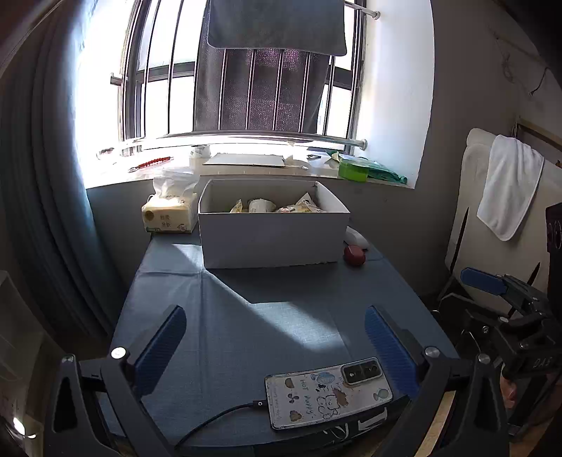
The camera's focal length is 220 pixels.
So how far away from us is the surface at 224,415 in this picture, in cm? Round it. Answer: 19 centimetres.
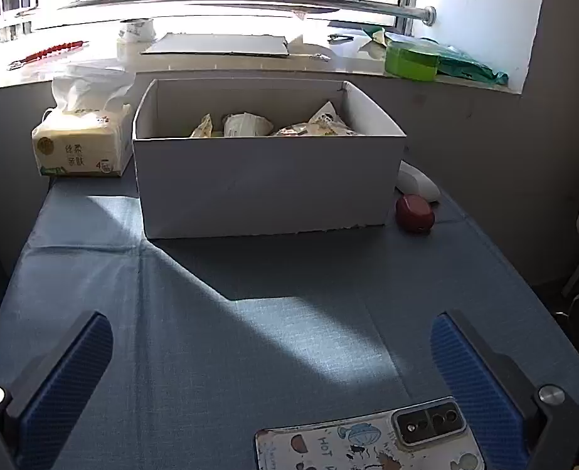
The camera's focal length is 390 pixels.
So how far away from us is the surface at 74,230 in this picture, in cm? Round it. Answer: 40 centimetres.
